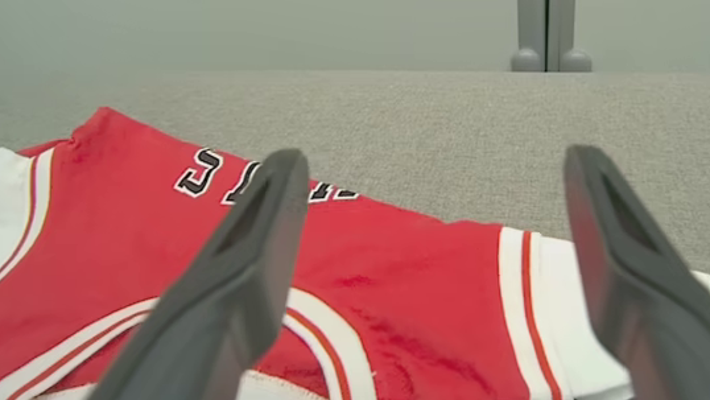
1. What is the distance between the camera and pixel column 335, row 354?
0.274 meters.
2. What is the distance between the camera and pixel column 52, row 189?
0.403 meters.
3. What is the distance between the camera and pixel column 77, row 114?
0.542 meters.
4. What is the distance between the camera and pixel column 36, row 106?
0.571 meters.
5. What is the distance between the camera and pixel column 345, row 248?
0.316 meters.
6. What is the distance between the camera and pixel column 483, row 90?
0.481 meters.
